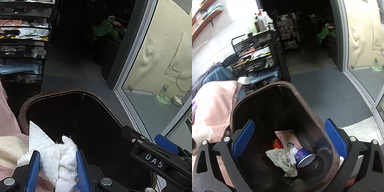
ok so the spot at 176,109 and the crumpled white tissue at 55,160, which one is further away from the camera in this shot The spot at 176,109.
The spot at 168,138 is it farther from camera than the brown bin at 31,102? Yes.
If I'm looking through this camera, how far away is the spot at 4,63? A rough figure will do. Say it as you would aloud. Sixty-five centimetres.
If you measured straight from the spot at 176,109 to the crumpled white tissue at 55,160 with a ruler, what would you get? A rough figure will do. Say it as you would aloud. Two hundred twenty-nine centimetres.
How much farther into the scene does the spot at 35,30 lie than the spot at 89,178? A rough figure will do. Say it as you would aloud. Forty-eight centimetres.
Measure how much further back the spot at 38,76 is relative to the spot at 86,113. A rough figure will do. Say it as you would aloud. Twenty-nine centimetres.
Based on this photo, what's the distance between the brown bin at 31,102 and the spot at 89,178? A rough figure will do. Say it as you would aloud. Twenty-four centimetres.
